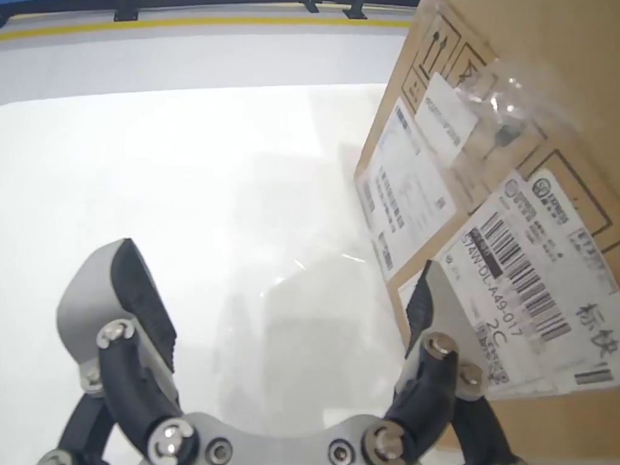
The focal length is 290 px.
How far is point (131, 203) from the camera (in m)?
0.254
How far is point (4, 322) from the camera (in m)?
0.195
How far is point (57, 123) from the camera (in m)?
0.293
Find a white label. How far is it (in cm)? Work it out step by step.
Position in the image: (446, 121)
Edge pixels: (424, 134), (463, 101)
Size in pixels = √((463 - 424)² + (134 - 101)²) = 51 px
Physical size ≈ 3.0 cm
Depth = focal length · physical size / size in pixels = 290 · 3.0 / 51 = 17.1 cm
